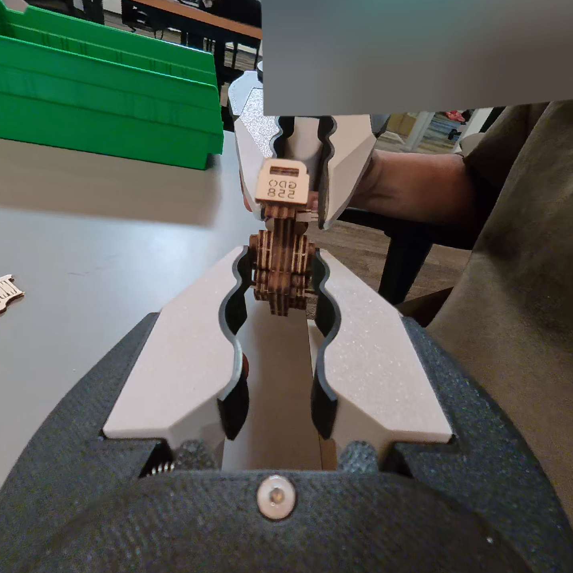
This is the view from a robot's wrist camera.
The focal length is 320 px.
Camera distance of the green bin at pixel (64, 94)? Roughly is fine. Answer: Approximately 0.32 meters
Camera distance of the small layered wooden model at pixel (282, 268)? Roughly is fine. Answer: Approximately 0.13 meters
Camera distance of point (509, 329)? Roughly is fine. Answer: Approximately 0.21 meters
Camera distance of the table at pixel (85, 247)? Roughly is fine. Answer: Approximately 0.26 meters
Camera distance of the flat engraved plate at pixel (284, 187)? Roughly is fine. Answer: Approximately 0.12 meters
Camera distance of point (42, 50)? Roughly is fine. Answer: Approximately 0.29 meters
